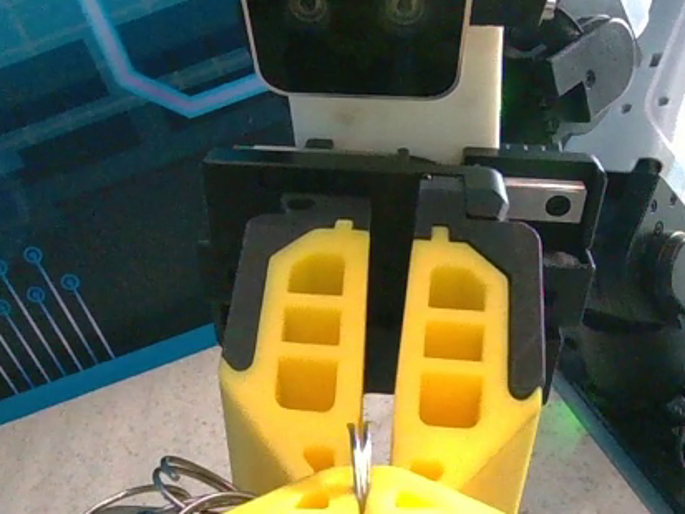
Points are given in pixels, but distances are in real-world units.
* **distance from the point at (249, 75) to the point at (422, 118):** 48 centimeters.
* **estimated 3D distance, the point at (584, 9) to the point at (375, 183):** 15 centimeters.
* **the point at (70, 324) depth (from camera):** 67 centimeters.
* **distance from camera to the point at (125, 329):** 68 centimeters.
* **estimated 3D distance, the point at (125, 329) to the point at (70, 324):** 5 centimeters.
